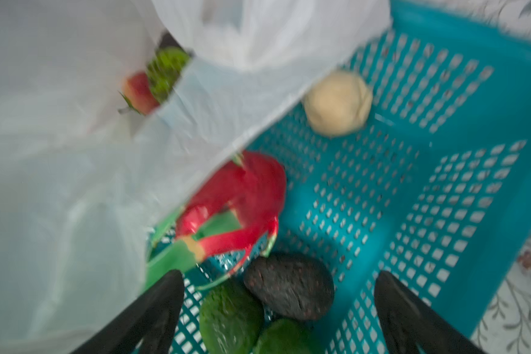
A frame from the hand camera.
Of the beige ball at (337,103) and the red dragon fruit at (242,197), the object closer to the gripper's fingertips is the red dragon fruit.
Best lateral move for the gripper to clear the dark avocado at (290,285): left.
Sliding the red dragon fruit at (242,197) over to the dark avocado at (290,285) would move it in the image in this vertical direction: down.
